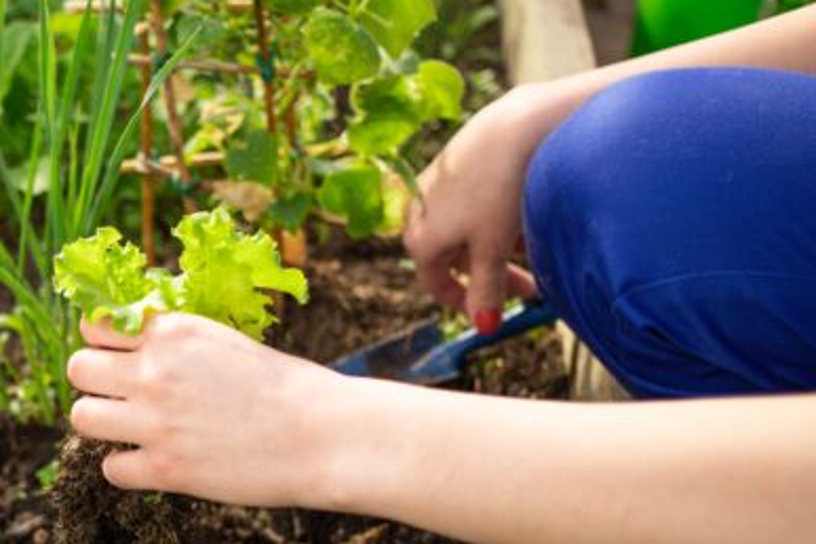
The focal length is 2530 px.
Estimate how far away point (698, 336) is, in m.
1.498
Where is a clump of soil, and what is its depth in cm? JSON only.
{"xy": [112, 526], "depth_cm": 161.4}
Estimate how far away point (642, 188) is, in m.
1.524
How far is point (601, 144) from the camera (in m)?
1.552
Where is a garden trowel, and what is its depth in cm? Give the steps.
Pixel: (437, 348)
Endpoints: (338, 372), (555, 317)
Size in pixels = √((555 - 338)² + (372 - 317)²) = 224 px
Physical size ≈ 15.6 cm
Distance from the camera = focal length · physical size / size in pixels = 2530 · 15.6 / 224 = 176.2 cm
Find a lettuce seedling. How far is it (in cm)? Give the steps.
Pixel: (195, 289)
Endpoints: (55, 277), (304, 277)
Size in pixels = 304 - 55 = 249 px
Physical size ≈ 14.7 cm
Distance from the camera = focal length · physical size / size in pixels = 2530 · 14.7 / 249 = 149.4 cm
